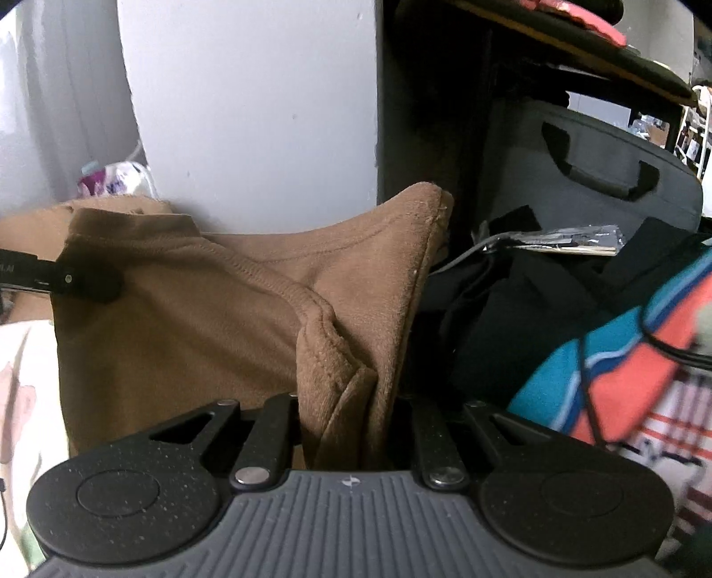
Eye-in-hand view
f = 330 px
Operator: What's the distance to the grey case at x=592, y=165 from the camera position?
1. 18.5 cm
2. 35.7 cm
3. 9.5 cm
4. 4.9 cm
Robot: 2
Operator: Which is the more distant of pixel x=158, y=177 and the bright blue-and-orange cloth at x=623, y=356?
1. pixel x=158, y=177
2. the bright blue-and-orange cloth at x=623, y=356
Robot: 1
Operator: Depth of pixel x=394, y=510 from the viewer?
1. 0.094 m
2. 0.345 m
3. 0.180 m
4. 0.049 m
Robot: 4
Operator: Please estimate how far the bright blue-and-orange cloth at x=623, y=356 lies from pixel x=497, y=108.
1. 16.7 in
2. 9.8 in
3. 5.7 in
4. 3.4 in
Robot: 1
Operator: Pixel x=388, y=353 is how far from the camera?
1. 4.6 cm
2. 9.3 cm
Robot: 2
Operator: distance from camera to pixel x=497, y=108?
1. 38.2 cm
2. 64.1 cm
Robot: 1
